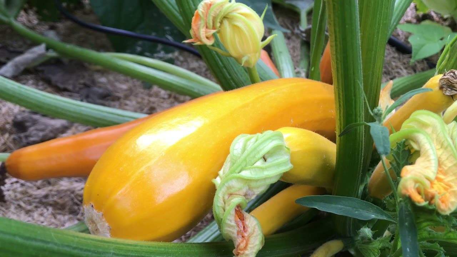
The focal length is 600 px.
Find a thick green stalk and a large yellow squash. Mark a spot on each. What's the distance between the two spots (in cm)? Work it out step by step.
Thick green stalk: pixel (116, 63), depth ~ 71.8 cm
Large yellow squash: pixel (191, 157), depth ~ 45.1 cm
Offset in the image plane ~ 14.4 cm
Depth offset = 71.8 - 45.1 = 26.7 cm
Total distance = sqrt(offset in the image plane**2 + depth offset**2) = sqrt(14.4**2 + 26.7**2) = 30.3 cm
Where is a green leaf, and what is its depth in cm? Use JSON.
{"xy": [345, 207], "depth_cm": 39.2}
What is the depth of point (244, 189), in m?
0.417
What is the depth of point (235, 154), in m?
0.424
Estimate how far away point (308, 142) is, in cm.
46.1
